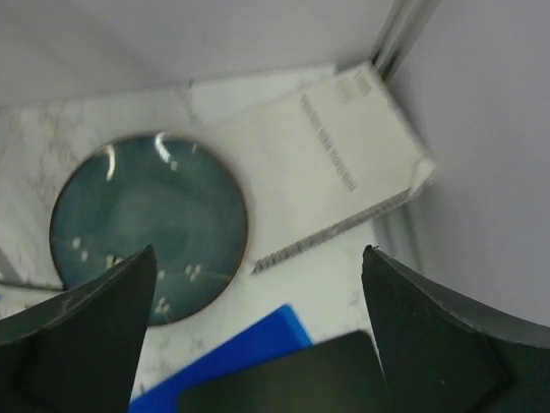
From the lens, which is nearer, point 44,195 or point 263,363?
point 263,363

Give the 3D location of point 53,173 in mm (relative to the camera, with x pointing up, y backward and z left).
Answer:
(39, -458, 261)

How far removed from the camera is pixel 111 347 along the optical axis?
0.10 meters

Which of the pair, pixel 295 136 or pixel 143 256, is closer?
pixel 143 256

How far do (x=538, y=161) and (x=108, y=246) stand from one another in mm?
411

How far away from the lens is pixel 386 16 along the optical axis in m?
0.44

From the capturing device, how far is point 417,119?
1.562 feet

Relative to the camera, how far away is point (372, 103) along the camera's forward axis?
48.7 cm

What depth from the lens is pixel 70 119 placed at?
47.6cm

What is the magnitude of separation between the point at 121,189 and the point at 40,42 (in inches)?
6.57

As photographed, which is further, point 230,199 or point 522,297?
point 230,199

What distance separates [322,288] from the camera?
0.44 m

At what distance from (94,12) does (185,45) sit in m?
0.10

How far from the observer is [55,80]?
0.44m

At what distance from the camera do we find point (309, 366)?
419 millimetres

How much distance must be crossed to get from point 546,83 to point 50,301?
32.8 cm

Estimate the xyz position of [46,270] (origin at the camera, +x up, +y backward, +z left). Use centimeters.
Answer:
(-7.1, -43.1, 25.4)

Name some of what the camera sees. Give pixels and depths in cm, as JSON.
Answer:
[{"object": "spiral notebook", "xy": [326, 162], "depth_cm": 47.0}, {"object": "teal plate", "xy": [148, 223], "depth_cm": 44.2}]
